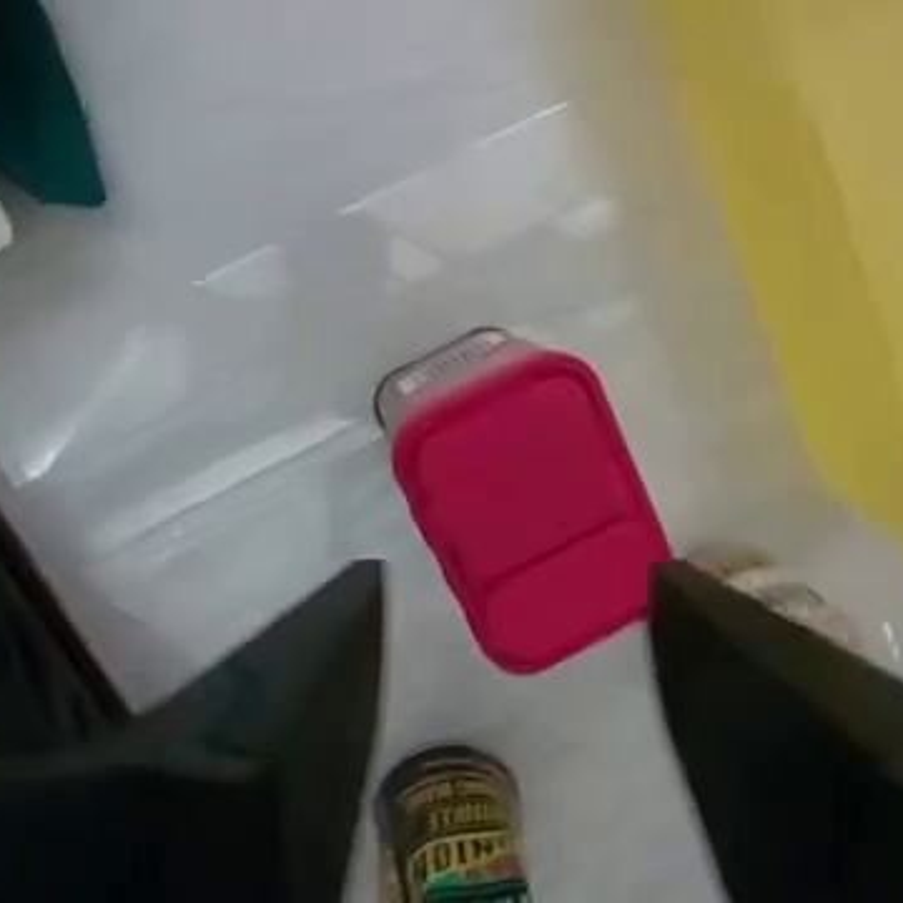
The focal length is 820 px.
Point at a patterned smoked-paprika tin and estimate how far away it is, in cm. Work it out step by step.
Location: (450, 791)
Edges: (377, 823), (517, 823)
Apparent size = 517 - 377 = 140 px
Real size ~ 4.4 cm
Distance = focal length * real size / apparent size = 820 * 4.4 / 140 = 25.8 cm
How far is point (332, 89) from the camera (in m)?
0.226
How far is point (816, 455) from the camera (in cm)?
27.1
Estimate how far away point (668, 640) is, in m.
0.098
